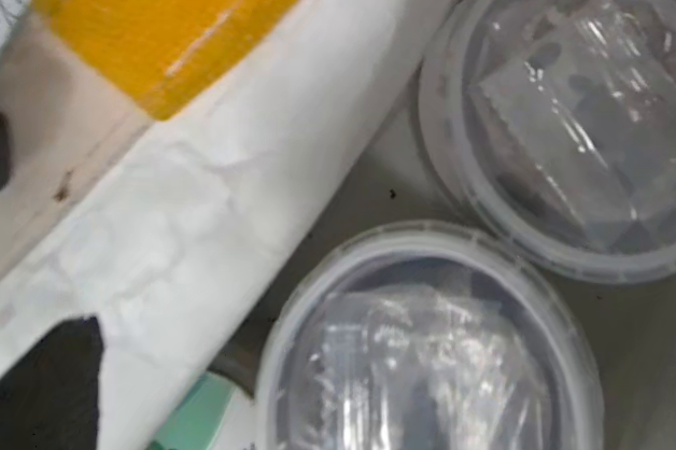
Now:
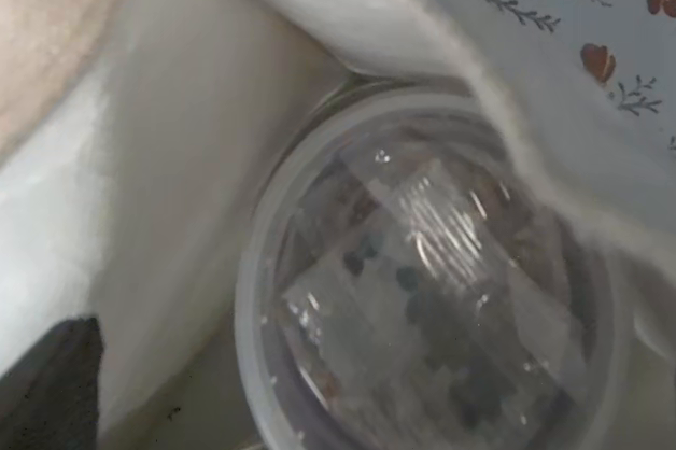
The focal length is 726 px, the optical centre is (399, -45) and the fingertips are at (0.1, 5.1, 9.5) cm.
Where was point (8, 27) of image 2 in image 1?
out of view
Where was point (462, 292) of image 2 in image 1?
[624, 97]
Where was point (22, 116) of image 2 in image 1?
out of view
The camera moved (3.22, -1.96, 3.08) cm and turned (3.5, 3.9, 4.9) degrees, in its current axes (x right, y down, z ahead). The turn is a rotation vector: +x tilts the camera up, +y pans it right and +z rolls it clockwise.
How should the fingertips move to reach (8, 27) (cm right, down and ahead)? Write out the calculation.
In image 1: out of view, so can't triangulate
Depth by eye ~ 8.2 cm
Right of the camera = (x - centre x) * depth / focal length = (8 - 399) * 8.2 / 726 = -4.4 cm
Down from the camera = (y - centre y) * depth / focal length = (27 - (-45)) * 8.2 / 726 = 0.8 cm
From the fingertips = (right, down, depth) - fingertips = (-4.4, 0.8, 8.2) - (0.1, 5.1, 9.5) = (-4.5, -4.3, -1.3) cm
Between the fingers? no
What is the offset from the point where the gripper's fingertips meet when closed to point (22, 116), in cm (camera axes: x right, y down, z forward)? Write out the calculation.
In image 1: out of view, so can't triangulate
Depth by eye ~ 8.6 cm
Right of the camera = (x - centre x) * depth / focal length = (22 - 399) * 8.6 / 726 = -4.5 cm
Down from the camera = (y - centre y) * depth / focal length = (116 - (-45)) * 8.6 / 726 = 1.9 cm
From the fingertips = (right, down, depth) - fingertips = (-4.5, 1.9, 8.6) - (0.1, 5.1, 9.5) = (-4.6, -3.2, -0.9) cm
Between the fingers? no
